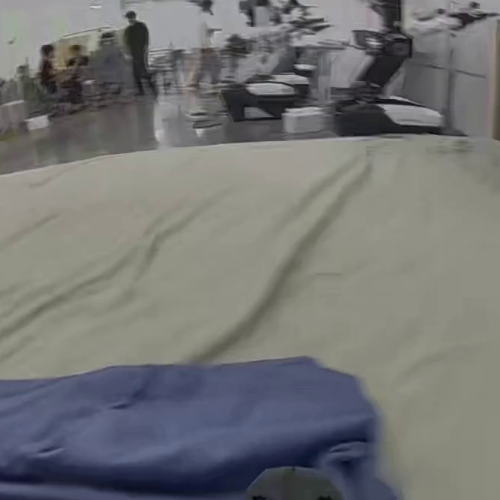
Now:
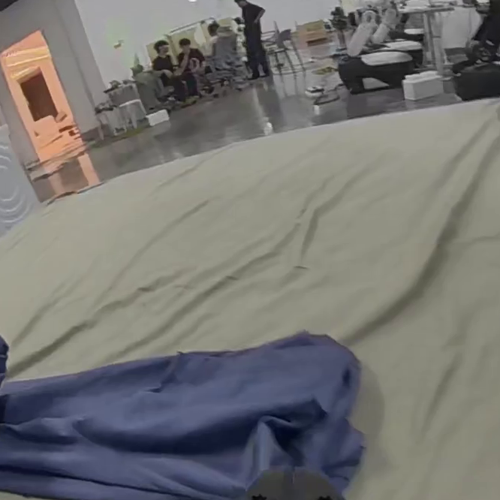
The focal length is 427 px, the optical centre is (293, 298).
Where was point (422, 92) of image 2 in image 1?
[302, 127]
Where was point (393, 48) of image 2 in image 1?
[279, 80]
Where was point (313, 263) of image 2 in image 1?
[147, 288]
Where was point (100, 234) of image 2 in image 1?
out of view
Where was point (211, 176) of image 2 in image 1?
[67, 188]
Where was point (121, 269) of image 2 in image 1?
out of view
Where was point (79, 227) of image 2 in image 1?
out of view
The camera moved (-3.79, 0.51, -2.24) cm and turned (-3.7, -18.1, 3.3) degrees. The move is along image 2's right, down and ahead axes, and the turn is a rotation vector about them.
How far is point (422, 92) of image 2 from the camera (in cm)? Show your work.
Same point in image 1: (302, 127)
Lens distortion: too large to triangulate
Estimated depth: about 311.8 cm
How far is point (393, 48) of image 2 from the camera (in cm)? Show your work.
Same point in image 1: (279, 80)
Lens distortion: too large to triangulate
Estimated depth: about 375.0 cm
